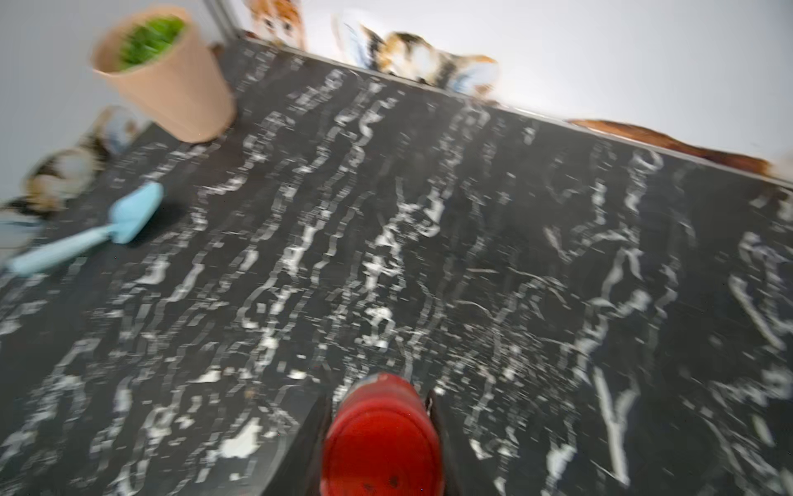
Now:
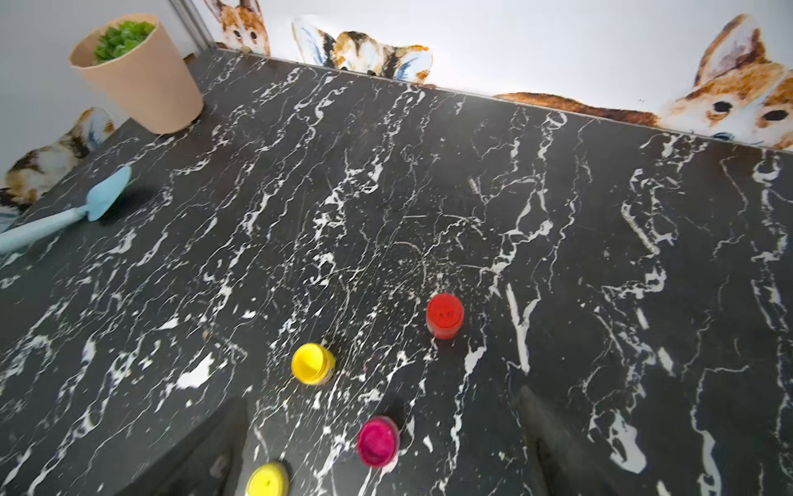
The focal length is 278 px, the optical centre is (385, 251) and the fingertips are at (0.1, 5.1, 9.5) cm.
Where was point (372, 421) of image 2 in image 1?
out of view
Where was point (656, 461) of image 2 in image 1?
out of view
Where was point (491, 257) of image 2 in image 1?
[575, 331]
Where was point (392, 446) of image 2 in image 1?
out of view
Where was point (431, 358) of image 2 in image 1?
[511, 454]
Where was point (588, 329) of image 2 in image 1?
[696, 435]
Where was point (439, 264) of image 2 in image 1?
[514, 334]
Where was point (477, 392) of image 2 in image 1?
out of view
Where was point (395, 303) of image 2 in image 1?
[464, 379]
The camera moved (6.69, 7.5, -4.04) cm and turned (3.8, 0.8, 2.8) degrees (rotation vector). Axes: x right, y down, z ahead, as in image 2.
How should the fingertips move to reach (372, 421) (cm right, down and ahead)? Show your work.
Same point in image 1: out of view, so can't triangulate
Depth by eye ≈ 22.6 cm
Right of the camera ≈ -1.0 cm
Down from the camera ≈ 12.9 cm
From the fingertips = (right, down, depth) − fingertips = (-1.0, 12.9, 22.6) − (0.1, 5.1, 9.5) = (-1.1, 7.8, 13.1) cm
If I closed now, would that point be between the fingertips? no
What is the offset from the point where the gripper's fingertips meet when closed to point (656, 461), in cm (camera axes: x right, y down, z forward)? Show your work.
Same point in image 1: out of view, so can't triangulate
Depth by eye ≈ 21.4 cm
Right of the camera ≈ 21.0 cm
Down from the camera ≈ 15.1 cm
From the fingertips = (right, down, depth) − fingertips = (21.0, 15.1, 21.4) − (0.1, 5.1, 9.5) = (20.9, 10.0, 11.9) cm
If I closed now, would that point be between the fingertips? no
